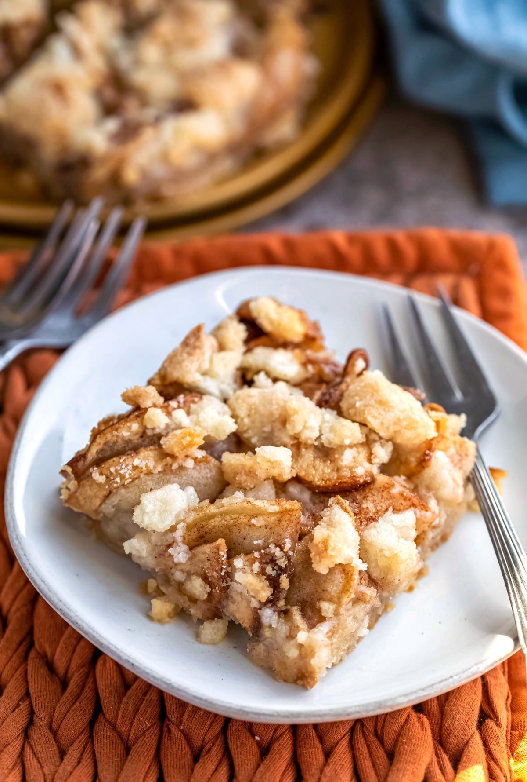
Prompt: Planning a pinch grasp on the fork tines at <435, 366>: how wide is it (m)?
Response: approximately 0.021 meters

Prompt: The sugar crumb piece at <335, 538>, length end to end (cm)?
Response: approximately 1.6 centimeters

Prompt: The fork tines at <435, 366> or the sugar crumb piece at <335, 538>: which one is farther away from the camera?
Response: the fork tines

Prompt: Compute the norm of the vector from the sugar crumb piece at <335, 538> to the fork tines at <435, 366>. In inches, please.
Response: approximately 3.2 inches

